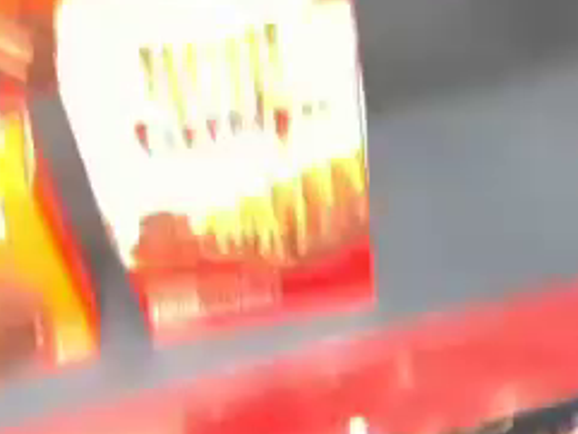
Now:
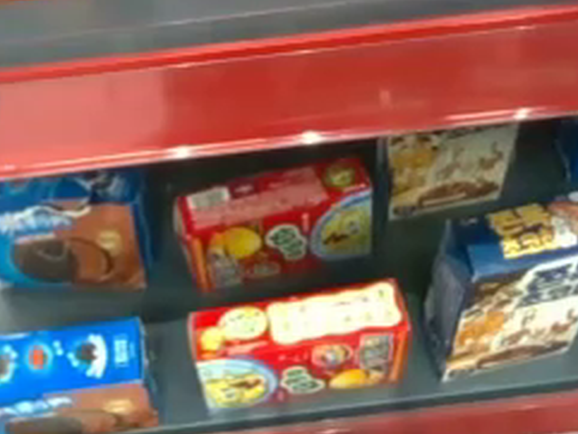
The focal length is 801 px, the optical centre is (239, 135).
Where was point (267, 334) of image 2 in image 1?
out of view
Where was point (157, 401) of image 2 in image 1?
out of view
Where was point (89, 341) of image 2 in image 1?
out of view
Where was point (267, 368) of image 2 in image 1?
out of view
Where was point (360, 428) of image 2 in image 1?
out of view
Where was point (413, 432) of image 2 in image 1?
out of view
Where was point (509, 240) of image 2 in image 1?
out of view
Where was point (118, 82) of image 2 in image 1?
out of view
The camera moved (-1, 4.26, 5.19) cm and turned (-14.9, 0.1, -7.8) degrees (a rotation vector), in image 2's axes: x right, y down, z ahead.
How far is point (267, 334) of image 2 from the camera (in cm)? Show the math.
Same point in image 1: out of view, so can't triangulate
Depth ≈ 51.0 cm
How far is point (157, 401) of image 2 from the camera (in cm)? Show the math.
Same point in image 1: out of view, so can't triangulate
Depth ≈ 53.3 cm
